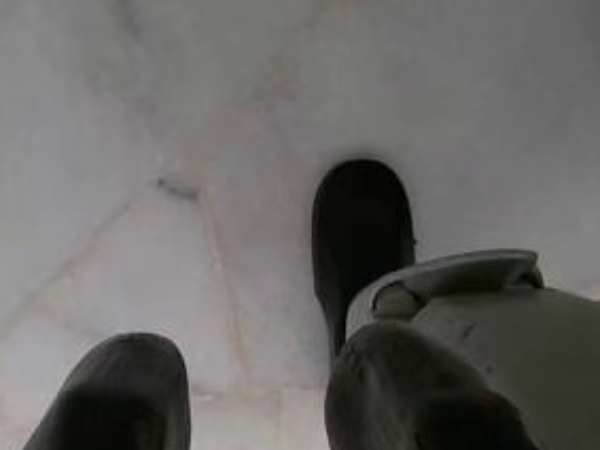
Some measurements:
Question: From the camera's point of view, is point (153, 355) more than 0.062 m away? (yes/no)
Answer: yes

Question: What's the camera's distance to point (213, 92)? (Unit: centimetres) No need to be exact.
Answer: That's 63 cm.

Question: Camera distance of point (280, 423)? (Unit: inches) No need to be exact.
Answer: Maybe 25 in.

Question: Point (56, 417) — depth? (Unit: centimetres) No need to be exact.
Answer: That's 7 cm.

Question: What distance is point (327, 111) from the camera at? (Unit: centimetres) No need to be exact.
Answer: About 63 cm.

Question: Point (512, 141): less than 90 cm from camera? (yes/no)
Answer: yes

